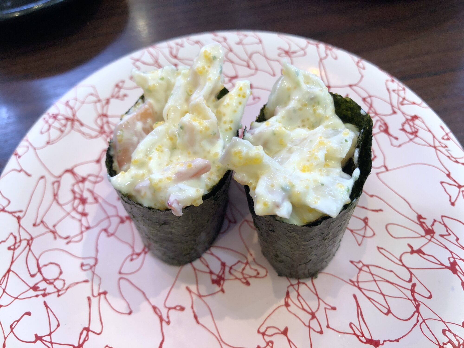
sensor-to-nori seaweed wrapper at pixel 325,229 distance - 4 in
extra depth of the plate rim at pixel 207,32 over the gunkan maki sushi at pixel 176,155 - 2 in
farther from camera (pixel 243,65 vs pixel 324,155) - pixel 243,65
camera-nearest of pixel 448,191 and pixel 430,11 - pixel 448,191
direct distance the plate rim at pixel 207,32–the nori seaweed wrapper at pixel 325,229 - 4 in
